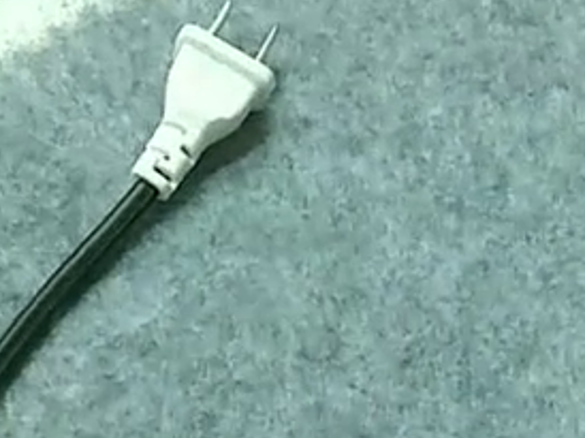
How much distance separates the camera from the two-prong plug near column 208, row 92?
22.4cm
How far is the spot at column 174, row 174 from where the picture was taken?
21.5cm
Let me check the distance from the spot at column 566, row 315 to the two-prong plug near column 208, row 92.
10.3cm
